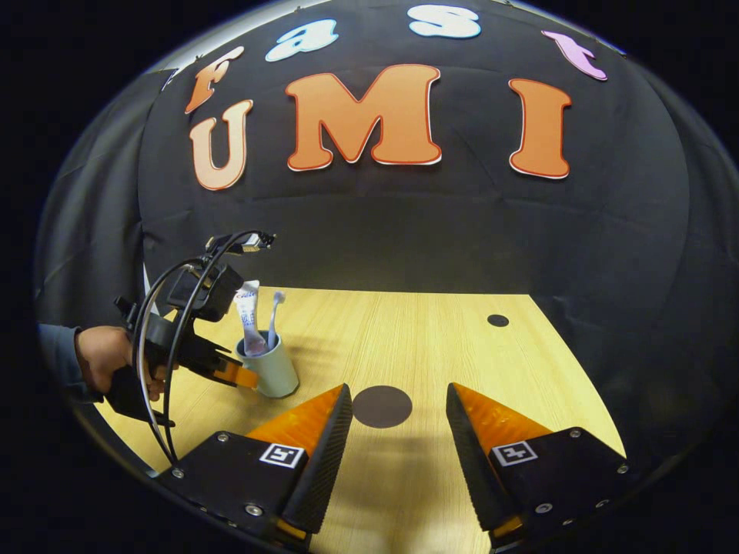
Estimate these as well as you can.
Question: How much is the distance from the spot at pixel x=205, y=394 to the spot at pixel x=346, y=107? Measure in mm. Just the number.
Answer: 725

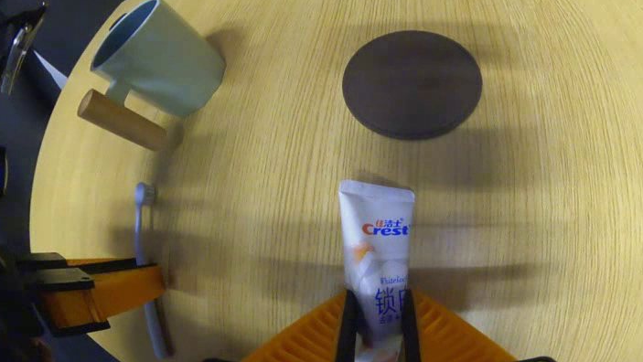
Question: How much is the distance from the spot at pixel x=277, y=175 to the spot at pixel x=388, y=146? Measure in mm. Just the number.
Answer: 66

